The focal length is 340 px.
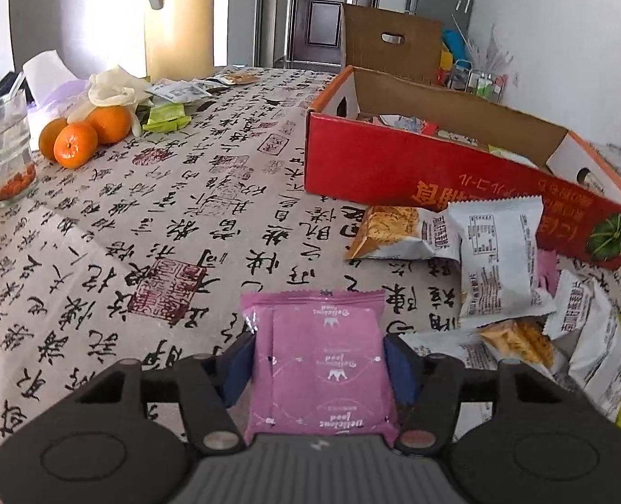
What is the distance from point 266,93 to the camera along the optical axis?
0.499m

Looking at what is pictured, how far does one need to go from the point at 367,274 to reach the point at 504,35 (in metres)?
2.408

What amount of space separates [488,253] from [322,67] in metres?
4.556

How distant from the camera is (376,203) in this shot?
0.267m

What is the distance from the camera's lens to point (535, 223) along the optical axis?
174 mm

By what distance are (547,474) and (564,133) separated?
49.9 centimetres

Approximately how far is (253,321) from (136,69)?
127.93 inches

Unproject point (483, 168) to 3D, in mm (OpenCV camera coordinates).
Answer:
(126, -62, 219)

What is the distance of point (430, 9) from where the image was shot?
7.448 ft

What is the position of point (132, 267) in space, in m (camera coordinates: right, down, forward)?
(-0.119, 0.010, 0.204)

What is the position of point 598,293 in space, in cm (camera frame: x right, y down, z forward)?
(16.8, 2.3, 14.3)

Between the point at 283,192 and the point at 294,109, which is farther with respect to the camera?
the point at 294,109

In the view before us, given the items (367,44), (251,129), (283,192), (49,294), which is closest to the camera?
(49,294)

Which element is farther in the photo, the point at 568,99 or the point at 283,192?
the point at 568,99

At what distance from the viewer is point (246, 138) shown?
360mm

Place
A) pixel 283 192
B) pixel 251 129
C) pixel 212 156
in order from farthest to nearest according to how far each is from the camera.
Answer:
pixel 251 129 → pixel 212 156 → pixel 283 192

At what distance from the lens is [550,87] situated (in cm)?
119.3

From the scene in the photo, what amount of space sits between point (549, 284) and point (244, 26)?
10.823 feet

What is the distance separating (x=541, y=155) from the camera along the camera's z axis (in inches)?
15.51

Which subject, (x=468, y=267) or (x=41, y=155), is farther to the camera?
(x=41, y=155)

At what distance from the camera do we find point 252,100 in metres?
0.463

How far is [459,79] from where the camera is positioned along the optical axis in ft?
6.296
